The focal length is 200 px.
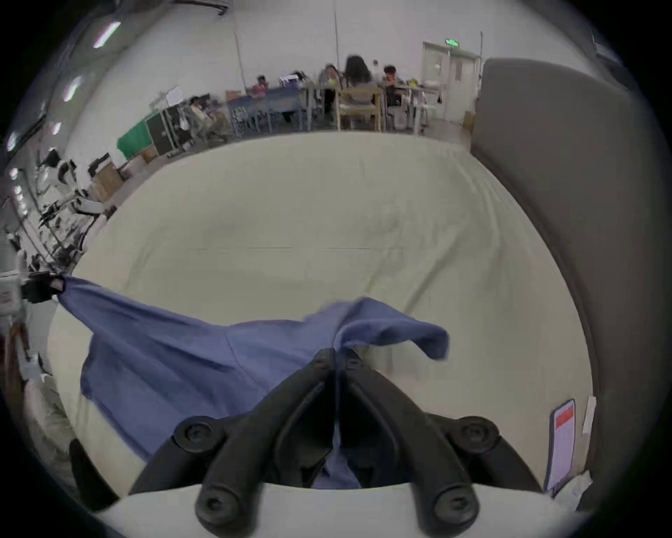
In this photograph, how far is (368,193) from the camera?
1.494ft

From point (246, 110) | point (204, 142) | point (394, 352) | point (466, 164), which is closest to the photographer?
point (394, 352)

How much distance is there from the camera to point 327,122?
3.027m

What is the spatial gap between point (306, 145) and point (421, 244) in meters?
0.678

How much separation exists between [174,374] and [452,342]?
1.210 ft

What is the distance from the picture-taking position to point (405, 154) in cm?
61.8

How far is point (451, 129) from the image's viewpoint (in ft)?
10.069

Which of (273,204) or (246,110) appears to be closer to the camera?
(273,204)

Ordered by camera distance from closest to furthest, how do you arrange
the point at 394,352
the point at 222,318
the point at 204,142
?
the point at 394,352 < the point at 222,318 < the point at 204,142

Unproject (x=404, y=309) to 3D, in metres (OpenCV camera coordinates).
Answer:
(0.099, 0.057, 0.272)

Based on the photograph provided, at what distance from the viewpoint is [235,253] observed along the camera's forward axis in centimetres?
36.6

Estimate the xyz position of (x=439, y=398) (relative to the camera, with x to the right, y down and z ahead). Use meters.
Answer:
(0.129, 0.161, 0.194)

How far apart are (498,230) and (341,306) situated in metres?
0.404

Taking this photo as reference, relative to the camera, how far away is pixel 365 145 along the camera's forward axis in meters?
0.682

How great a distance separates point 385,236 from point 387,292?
0.120 metres

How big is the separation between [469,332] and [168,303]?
1.739ft

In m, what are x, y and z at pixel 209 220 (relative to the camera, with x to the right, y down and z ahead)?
(-0.334, -0.130, 0.451)

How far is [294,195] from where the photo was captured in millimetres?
472

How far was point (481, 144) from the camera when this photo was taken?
0.586m

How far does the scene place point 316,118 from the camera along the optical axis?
3.138 metres

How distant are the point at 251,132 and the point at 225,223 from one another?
4.238 m

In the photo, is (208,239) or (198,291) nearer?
(198,291)

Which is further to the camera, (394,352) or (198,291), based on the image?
(198,291)
